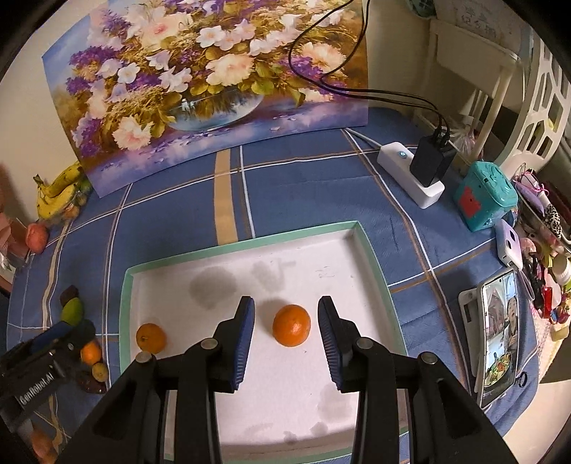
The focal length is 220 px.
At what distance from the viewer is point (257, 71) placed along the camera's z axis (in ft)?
0.92

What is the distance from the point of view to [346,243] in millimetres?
248

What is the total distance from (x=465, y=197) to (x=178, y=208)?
42.9 cm

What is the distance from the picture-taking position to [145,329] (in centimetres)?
18.1

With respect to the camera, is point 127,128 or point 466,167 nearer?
point 127,128

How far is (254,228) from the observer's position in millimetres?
265

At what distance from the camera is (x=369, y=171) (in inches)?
12.28

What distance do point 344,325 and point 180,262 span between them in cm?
20.8

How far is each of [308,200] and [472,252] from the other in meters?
0.25

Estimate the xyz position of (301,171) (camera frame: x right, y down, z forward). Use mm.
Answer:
(24, -90, 316)

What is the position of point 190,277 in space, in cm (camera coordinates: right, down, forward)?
(-11.3, 5.2, 23.9)

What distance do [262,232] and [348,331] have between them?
190mm

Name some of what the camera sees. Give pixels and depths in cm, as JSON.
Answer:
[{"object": "tray", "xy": [371, 257], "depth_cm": 21.2}]

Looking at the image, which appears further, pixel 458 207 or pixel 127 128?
pixel 127 128

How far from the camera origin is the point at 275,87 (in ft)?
1.01

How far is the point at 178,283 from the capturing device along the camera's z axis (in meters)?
0.24

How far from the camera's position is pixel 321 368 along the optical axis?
0.18 metres

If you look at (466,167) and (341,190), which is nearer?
(341,190)
